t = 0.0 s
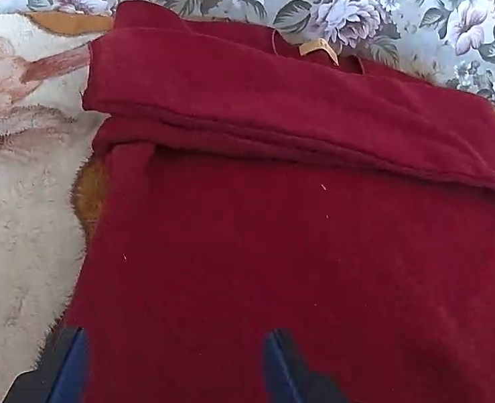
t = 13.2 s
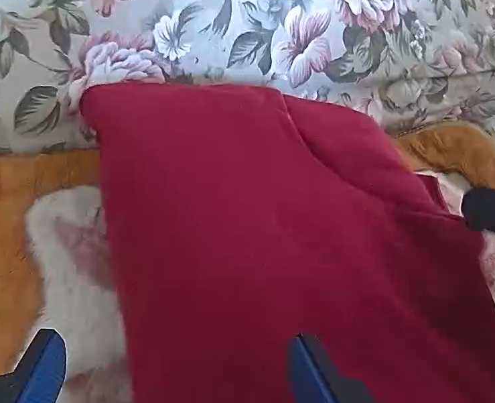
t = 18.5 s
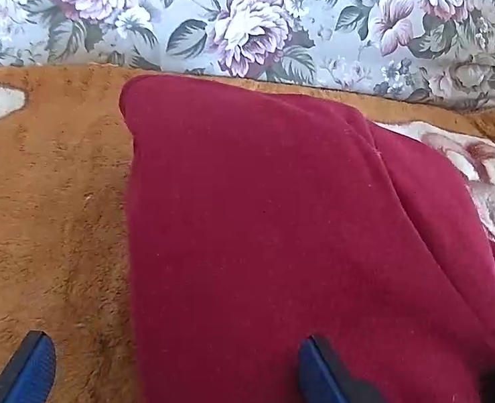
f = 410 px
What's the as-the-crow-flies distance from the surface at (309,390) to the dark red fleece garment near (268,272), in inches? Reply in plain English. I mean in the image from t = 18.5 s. The Euclidean distance from the surface at (309,390) to the dark red fleece garment near (268,272) measures 1.8 inches.
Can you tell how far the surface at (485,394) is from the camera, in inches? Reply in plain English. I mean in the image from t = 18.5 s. From where the picture was taken, the surface at (485,394) is about 5.1 inches away.
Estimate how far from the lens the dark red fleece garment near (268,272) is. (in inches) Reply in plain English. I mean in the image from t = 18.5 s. By my estimate, the dark red fleece garment near (268,272) is 5.4 inches from the camera.
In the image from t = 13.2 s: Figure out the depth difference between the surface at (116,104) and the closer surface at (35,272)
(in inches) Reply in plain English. From the viewpoint, the surface at (116,104) is farther than the surface at (35,272) by approximately 1.4 inches.
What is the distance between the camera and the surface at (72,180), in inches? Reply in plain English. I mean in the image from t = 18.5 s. The surface at (72,180) sits 9.5 inches from the camera.
